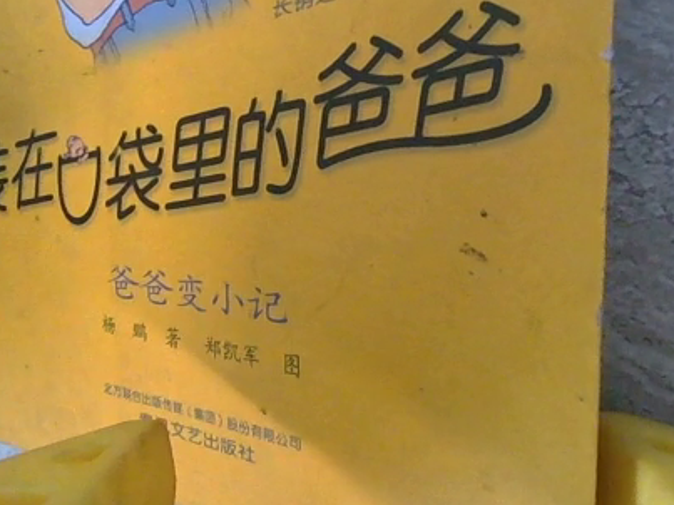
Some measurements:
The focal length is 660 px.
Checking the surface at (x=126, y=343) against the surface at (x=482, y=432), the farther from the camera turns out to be the surface at (x=126, y=343).
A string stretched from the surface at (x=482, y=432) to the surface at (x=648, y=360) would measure 26 mm.
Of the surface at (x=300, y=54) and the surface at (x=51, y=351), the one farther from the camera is the surface at (x=51, y=351).
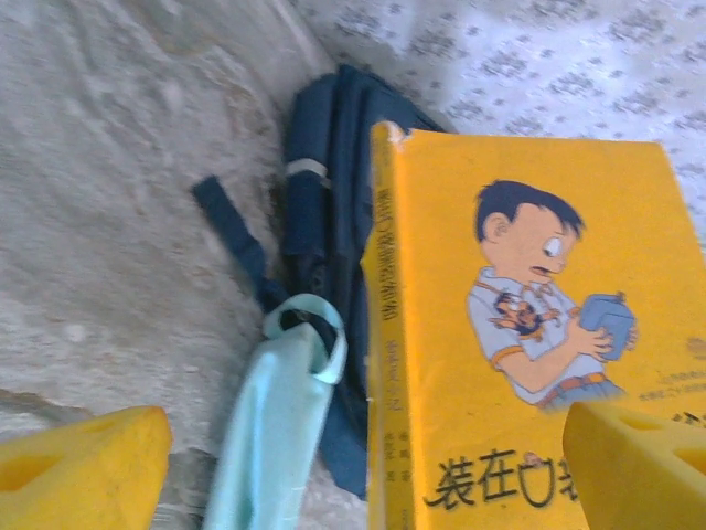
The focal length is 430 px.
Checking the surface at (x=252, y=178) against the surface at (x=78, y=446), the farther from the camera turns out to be the surface at (x=252, y=178).
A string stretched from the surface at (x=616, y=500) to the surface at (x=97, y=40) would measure 322 mm.
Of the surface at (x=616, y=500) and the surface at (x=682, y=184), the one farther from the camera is the surface at (x=682, y=184).
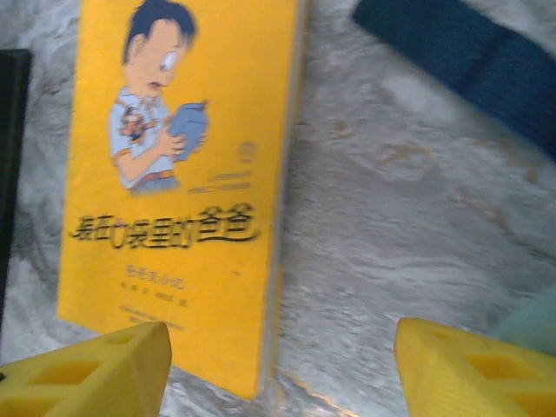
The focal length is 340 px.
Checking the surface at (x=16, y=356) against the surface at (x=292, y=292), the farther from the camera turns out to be the surface at (x=16, y=356).
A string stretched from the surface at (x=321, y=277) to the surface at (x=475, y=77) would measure 99 mm.
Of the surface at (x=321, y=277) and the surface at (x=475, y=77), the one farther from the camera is the surface at (x=321, y=277).
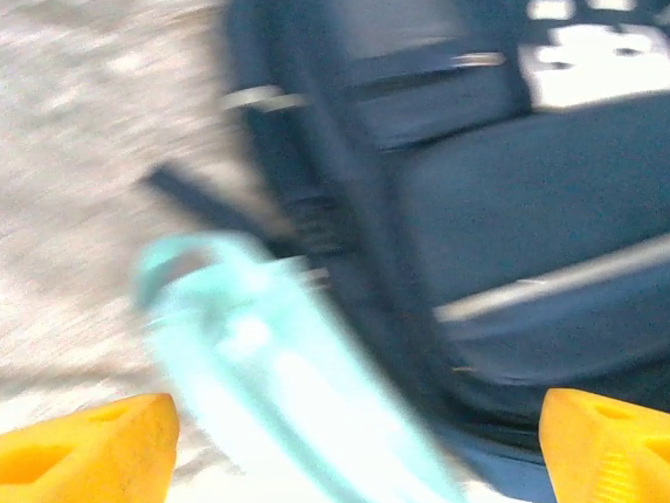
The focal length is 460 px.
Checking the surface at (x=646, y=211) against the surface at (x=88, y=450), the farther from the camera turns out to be the surface at (x=646, y=211).
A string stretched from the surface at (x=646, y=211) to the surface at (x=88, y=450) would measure 329 mm.
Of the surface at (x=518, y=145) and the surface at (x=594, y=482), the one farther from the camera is the surface at (x=518, y=145).
